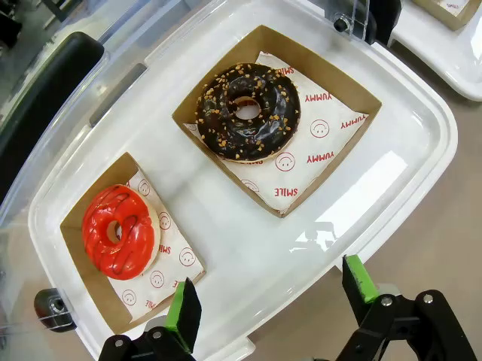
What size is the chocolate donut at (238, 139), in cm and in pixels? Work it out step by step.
True size ~ 9.1 cm
Edge pixels: (196, 112), (300, 112)
Apparent size = 300 - 196 = 104 px
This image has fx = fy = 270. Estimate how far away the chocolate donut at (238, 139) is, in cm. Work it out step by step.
Depth = focal length * true size / apparent size = 270 * 9.1 / 104 = 23.6 cm
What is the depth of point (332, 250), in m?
0.221
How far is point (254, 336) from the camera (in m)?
0.235
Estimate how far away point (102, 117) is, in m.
0.295
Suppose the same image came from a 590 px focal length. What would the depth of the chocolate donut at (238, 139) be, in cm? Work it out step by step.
Depth = focal length * true size / apparent size = 590 * 9.1 / 104 = 51.6 cm
